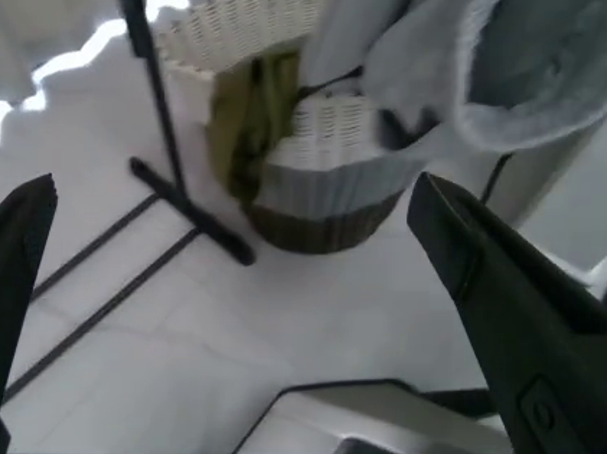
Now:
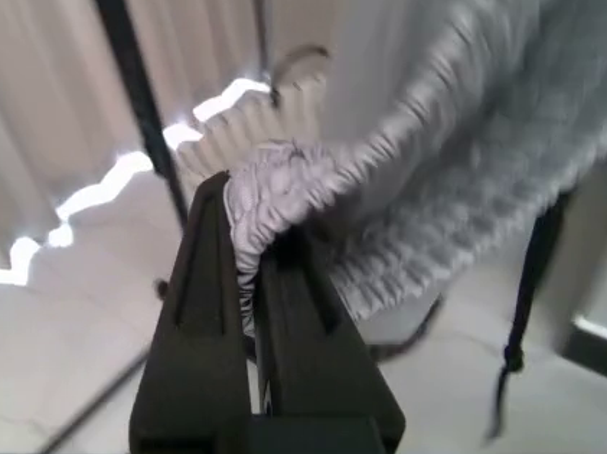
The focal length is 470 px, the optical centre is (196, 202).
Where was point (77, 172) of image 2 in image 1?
[54, 34]
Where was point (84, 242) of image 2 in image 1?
[57, 107]
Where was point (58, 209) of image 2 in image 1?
[33, 74]
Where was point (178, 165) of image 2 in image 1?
[158, 47]
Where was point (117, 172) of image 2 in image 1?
[96, 39]
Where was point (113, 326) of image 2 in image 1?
[86, 196]
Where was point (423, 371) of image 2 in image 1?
[365, 261]
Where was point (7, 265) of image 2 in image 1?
out of view
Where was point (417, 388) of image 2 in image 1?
[357, 275]
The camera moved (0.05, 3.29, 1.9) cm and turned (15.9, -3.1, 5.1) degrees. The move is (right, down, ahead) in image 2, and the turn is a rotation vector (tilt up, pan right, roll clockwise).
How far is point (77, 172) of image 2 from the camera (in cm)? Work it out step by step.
In image 1: (54, 34)
Lens distortion: small
With the camera's turn undone = (54, 34) rotated by (-15.9, 3.1, -5.1) degrees = (80, 183)
Shift in y = 183 - 172 = 11 px
Pixels from centre = 183 - 202 = -19 px
Depth = (focal length * move down - pixels from centre * move ahead) / shift = (470 * 3.29 - (-19) * 1.9) / 11 = (1546.3 - (-36.1)) / 11 = 1582.4 / 11 = 143.9 cm
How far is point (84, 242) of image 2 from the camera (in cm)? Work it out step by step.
In image 1: (57, 107)
Lens distortion: small
With the camera's turn undone = (57, 107) rotated by (-15.9, 3.1, -5.1) degrees = (84, 250)
Shift in y = 250 - 242 = 8 px, too small to triangulate
Estimated depth: about 135.0 cm
